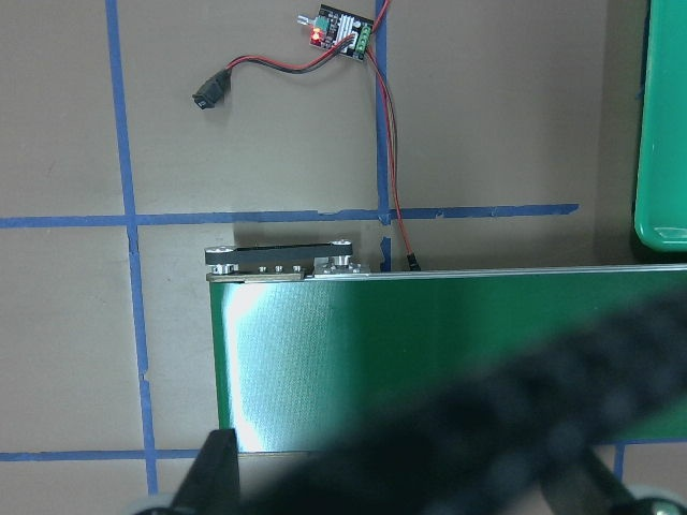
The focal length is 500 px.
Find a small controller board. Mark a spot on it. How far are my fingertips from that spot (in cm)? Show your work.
Where the fingertips would meet: at (384, 437), depth ≈ 16.0 cm
Small controller board: at (333, 26), depth ≈ 44.2 cm
Forward = object depth - fingertip depth = 44.2 - 16.0 = 28.2 cm
Right of the fingertips ≈ -2.4 cm
Down from the fingertips ≈ -26.5 cm
Straight-line distance = sqrt(forward^2 + right^2 + down^2) = sqrt(28.2^2 + (-2.4)^2 + (-26.5)^2) = 38.8 cm
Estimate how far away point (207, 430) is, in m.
0.507
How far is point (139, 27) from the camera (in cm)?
44.8
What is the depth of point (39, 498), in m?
0.517
